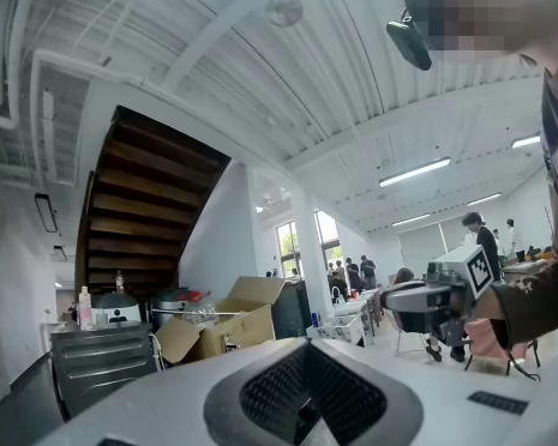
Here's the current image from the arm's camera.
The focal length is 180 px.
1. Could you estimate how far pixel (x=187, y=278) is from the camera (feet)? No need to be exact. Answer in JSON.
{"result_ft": 8}
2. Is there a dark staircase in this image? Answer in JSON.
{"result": true}
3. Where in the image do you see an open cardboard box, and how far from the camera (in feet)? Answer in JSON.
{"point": [220, 331], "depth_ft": 3}
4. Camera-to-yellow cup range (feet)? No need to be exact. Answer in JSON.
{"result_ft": null}
